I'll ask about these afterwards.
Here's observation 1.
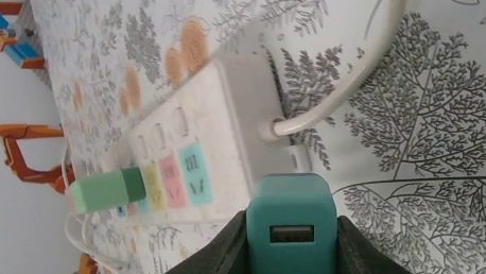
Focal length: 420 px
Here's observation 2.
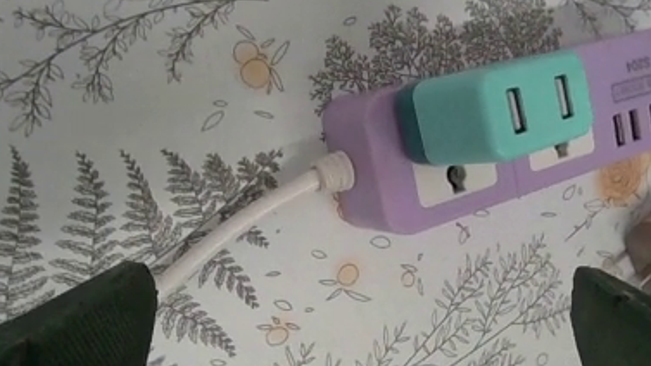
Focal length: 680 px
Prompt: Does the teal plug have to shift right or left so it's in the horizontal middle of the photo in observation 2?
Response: left

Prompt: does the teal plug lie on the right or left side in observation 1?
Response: left

